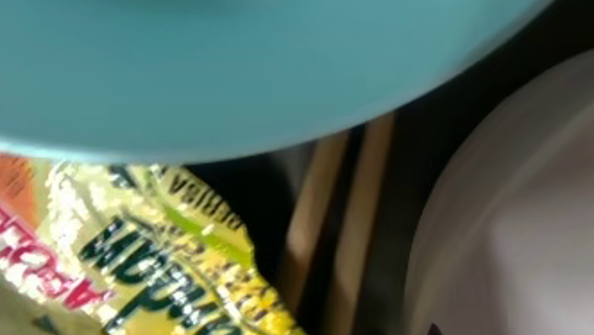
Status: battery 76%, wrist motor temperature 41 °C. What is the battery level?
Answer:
The battery level is 76%.
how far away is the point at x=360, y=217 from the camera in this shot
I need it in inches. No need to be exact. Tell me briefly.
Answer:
Looks like 5 inches.
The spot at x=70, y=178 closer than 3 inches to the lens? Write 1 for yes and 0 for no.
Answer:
0
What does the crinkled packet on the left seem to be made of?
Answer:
It seems to be made of thin, shiny plastic or foil film.
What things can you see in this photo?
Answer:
There is a crinkled, shiny printed wrapper, two light brown stick-like pieces, a smooth light blue object and a pale rounded object, all against a dark background.
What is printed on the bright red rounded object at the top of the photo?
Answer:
The rounded object at the top is light blue, not red, and no printing can be seen on it.
